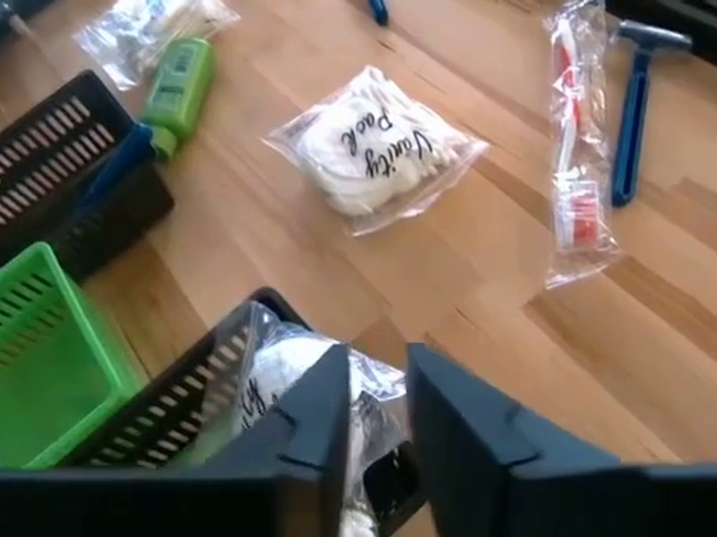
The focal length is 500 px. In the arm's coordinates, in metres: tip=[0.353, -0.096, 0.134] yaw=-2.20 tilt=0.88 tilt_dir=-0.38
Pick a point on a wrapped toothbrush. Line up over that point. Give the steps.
Wrapped toothbrush: pixel (577, 138)
Going straight down, the gripper lands at: (447, 451)
Offset right in the picture ≈ 0.085 m
Offset up in the picture ≈ 0.153 m
Picture right, in the arm's axes = (cos(yaw), sin(yaw)) = (cos(-2.20), sin(-2.20)) = (-0.589, -0.808)
Picture up, in the arm's axes = (-sin(yaw), cos(yaw)) = (0.808, -0.589)
Move = offset right × picture right + offset up × picture up = 0.085 × (-0.589, -0.808) + 0.153 × (0.808, -0.589) = (0.074, -0.159) m
New position = tip + move = (0.353, -0.096) + (0.074, -0.159) = (0.427, -0.255) m
Distance to move = √(0.074² + (-0.159)²) = 0.175 m
Lined up to begin with (within 0.02 m)? 0.175 ≥ 0.02, so no
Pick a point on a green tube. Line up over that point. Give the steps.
Green tube: pixel (178, 84)
Going straight down, the gripper lands at: (447, 451)
Offset right in the picture ≈ -0.159 m
Offset up in the picture ≈ 0.244 m
Picture right, in the arm's axes = (cos(yaw), sin(yaw)) = (cos(-2.20), sin(-2.20)) = (-0.589, -0.808)
Picture up, in the arm's axes = (-sin(yaw), cos(yaw)) = (0.808, -0.589)
Move = offset right × picture right + offset up × picture up = -0.159 × (-0.589, -0.808) + 0.244 × (0.808, -0.589) = (0.291, -0.015) m
New position = tip + move = (0.353, -0.096) + (0.291, -0.015) = (0.644, -0.111) m
Distance to move = √(0.291² + (-0.015)²) = 0.291 m
Lined up to begin with (within 0.02 m)? 0.291 ≥ 0.02, so no
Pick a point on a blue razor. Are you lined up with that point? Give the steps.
Blue razor: pixel (633, 92)
Going straight down, the gripper lands at: (447, 451)
Offset right in the picture ≈ 0.121 m
Offset up in the picture ≈ 0.182 m
Picture right, in the arm's axes = (cos(yaw), sin(yaw)) = (cos(-2.20), sin(-2.20)) = (-0.589, -0.808)
Picture up, in the arm's axes = (-sin(yaw), cos(yaw)) = (0.808, -0.589)
Move = offset right × picture right + offset up × picture up = 0.121 × (-0.589, -0.808) + 0.182 × (0.808, -0.589) = (0.076, -0.205) m
New position = tip + move = (0.353, -0.096) + (0.076, -0.205) = (0.429, -0.301) m
Distance to move = √(0.076² + (-0.205)²) = 0.219 m
Lined up (within 0.02 m)? 0.219 ≥ 0.02, so no
